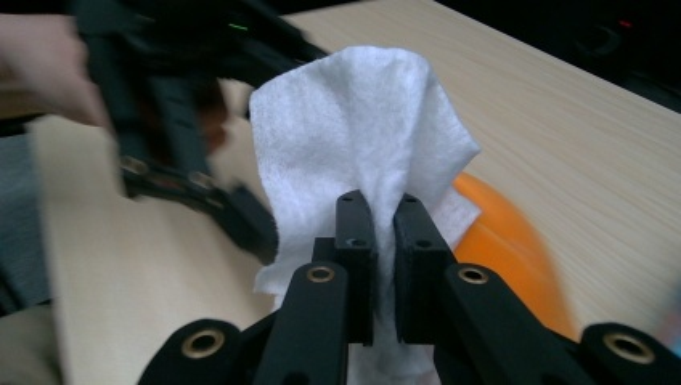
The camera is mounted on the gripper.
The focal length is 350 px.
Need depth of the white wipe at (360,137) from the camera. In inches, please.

4.1 inches.

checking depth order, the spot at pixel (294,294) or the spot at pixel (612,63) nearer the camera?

The spot at pixel (294,294).

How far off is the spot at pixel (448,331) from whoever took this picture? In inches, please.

2.7 inches.

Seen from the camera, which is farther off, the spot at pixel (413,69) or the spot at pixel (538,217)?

The spot at pixel (538,217).

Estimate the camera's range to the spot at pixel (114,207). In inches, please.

10.3 inches.

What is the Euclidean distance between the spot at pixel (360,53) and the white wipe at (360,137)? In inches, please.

0.9 inches.

